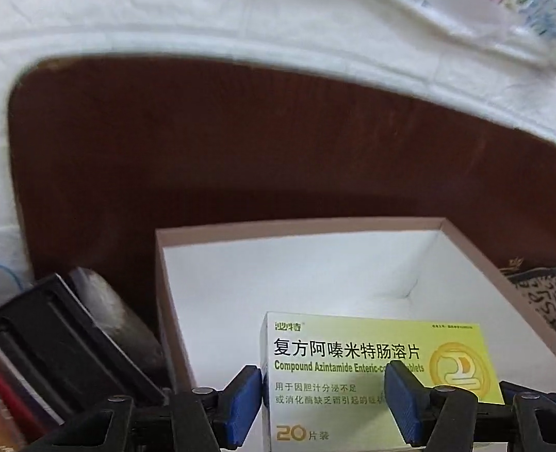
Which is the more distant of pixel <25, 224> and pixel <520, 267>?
pixel <520, 267>
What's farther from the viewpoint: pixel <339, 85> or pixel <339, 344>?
pixel <339, 85>
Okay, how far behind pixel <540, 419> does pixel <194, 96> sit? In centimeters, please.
19.8 cm
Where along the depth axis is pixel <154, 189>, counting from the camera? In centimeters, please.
29.4 cm
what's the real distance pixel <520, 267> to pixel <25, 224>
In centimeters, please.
69.7 cm
